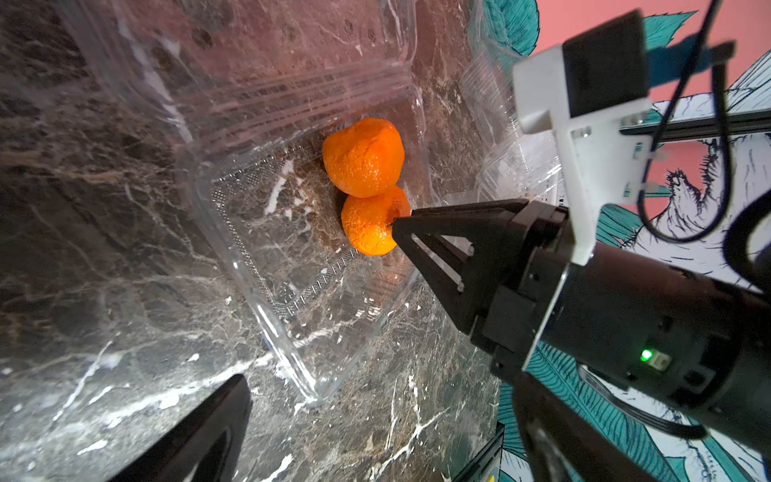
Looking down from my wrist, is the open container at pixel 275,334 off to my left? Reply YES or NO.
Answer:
YES
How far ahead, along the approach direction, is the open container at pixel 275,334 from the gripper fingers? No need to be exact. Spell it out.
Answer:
seven centimetres
